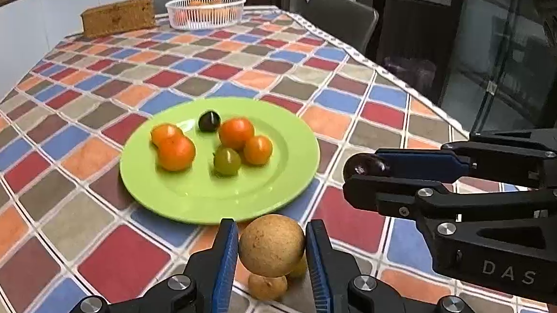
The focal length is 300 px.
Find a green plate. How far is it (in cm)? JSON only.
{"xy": [195, 195], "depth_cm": 27.7}
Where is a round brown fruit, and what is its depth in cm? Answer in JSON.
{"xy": [273, 241], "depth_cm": 10.8}
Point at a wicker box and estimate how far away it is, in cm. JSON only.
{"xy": [131, 14], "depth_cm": 81.3}
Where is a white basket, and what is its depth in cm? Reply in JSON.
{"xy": [206, 10], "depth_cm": 78.0}
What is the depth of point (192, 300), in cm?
7.3
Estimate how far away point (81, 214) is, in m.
0.251
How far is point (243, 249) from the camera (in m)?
0.112
